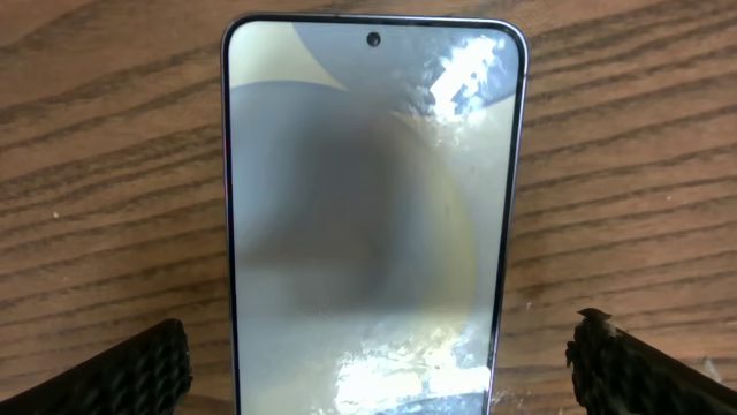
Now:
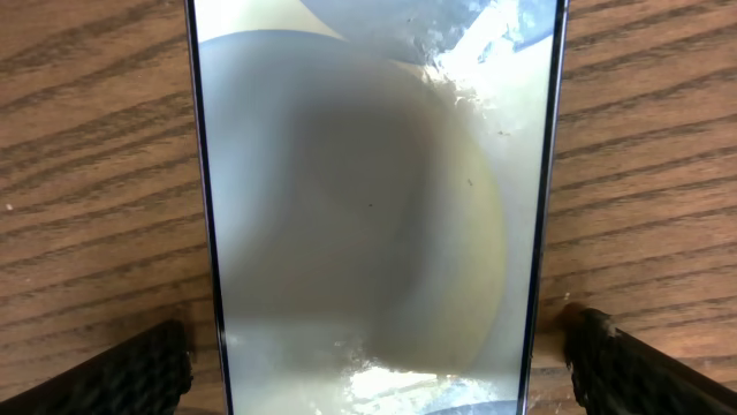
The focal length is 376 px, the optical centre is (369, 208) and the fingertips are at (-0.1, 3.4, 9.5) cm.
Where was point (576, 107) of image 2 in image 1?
[535, 149]
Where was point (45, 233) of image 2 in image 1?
[84, 238]
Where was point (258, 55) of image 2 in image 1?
[278, 99]
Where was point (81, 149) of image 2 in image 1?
[122, 168]
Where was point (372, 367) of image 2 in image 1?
[361, 362]
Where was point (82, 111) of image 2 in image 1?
[125, 136]
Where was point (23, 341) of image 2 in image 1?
[56, 332]
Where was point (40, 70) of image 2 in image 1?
[93, 102]
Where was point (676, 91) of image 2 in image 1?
[615, 140]
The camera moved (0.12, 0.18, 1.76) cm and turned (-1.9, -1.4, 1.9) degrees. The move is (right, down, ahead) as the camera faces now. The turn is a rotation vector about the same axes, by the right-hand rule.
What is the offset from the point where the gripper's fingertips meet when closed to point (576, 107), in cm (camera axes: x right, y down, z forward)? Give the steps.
In image 1: (535, 149)
Lens distortion: small
Without the rotation = (535, 149) rotated by (1.9, 1.4, -1.9) degrees = (545, 130)
Disparity in x = 545 - 576 = -31 px
Pixels from centre = 545 - 369 = 176 px
Depth = (focal length * move right - pixels from centre * move ahead) / disparity = (376 * 0.12 - 176 * 1.76) / (-31) = (45.12 - 309.76) / (-31) = -264.64 / (-31) = 8.5 cm
Right of the camera = (x - centre x) * depth / focal length = (576 - 369) * 8.5 / 376 = 4.7 cm
Down from the camera = (y - centre y) * depth / focal length = (107 - 208) * 8.5 / 376 = -2.3 cm
Offset = (right, down, depth) - fingertips = (4.7, -2.3, 8.5) - (-0.1, 3.4, 9.5) = (4.8, -5.7, -1.0) cm
Is that point where the fingertips would close? no
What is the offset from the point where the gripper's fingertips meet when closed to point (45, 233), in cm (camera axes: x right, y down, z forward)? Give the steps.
In image 1: (84, 238)
Lens distortion: small
Without the rotation = (84, 238) rotated by (1.9, 1.4, -1.9) degrees = (100, 234)
Disparity in x = 100 - 45 = 55 px
Pixels from centre = 100 - 369 = -269 px
Depth = (focal length * move right - pixels from centre * move ahead) / disparity = (376 * 0.12 - (-269) * 1.76) / 55 = (45.12 - (-473.44)) / 55 = 518.56 / 55 = 9.4 cm
Right of the camera = (x - centre x) * depth / focal length = (45 - 369) * 9.4 / 376 = -8.1 cm
Down from the camera = (y - centre y) * depth / focal length = (233 - 208) * 9.4 / 376 = 0.6 cm
Offset = (right, down, depth) - fingertips = (-8.1, 0.6, 9.4) - (-0.1, 3.4, 9.5) = (-8.0, -2.8, -0.1) cm
Is that point where the fingertips would close? no
